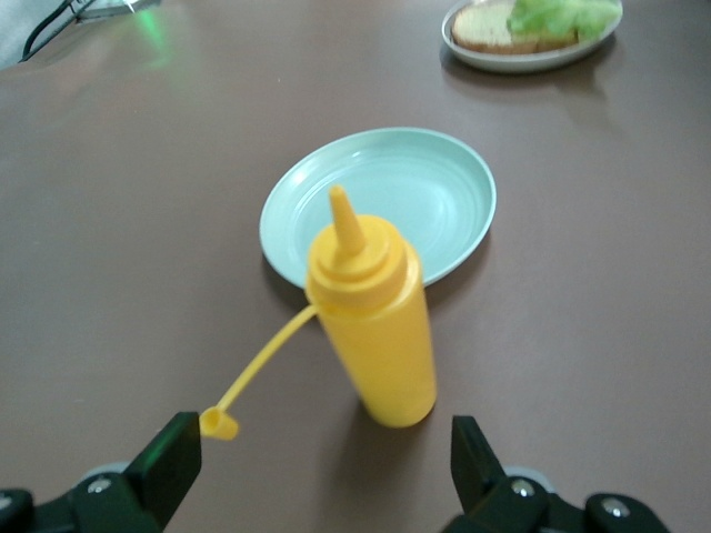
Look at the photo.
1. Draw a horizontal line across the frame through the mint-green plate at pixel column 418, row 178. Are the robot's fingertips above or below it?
below
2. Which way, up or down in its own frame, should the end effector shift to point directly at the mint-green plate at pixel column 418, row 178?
up
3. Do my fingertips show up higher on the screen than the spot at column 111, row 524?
yes
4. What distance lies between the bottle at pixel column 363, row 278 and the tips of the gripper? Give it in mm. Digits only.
58
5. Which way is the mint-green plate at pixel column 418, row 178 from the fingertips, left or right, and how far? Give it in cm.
right by 6.8
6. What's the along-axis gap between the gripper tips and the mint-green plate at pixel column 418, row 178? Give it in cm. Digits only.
24.4
